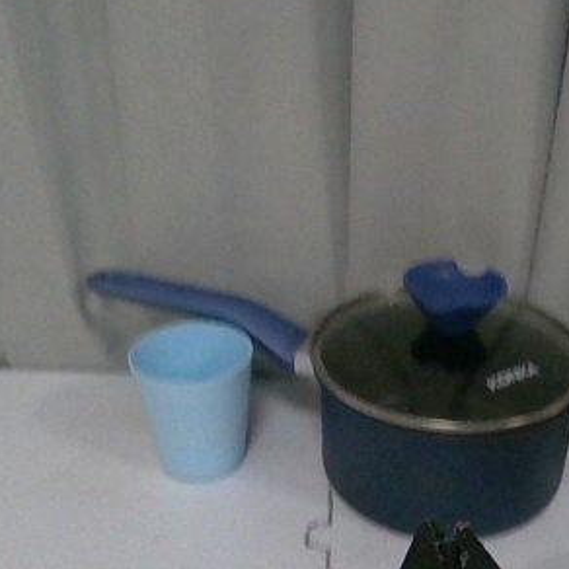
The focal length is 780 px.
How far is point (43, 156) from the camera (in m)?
0.490
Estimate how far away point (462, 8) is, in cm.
43.9
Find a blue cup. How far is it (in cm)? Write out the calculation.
Position in the image: (205, 361)
Edge pixels: (190, 322), (190, 480)
Span in the image = 480 - 322 = 158 px
Real span ~ 10.3 cm
Distance from the camera = focal length * real span / span in the image = 780 * 10.3 / 158 = 50.8 cm
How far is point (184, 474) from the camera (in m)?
0.507
